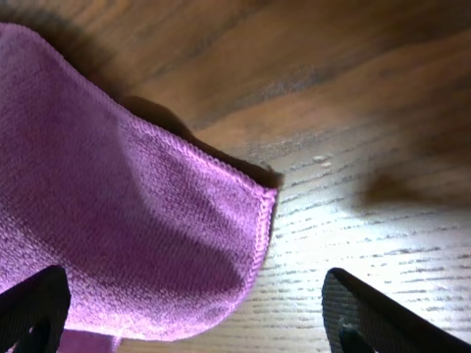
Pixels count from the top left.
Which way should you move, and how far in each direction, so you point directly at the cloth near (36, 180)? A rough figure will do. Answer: left 6 centimetres and up 2 centimetres
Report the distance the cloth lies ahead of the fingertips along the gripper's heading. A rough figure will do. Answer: 4 centimetres
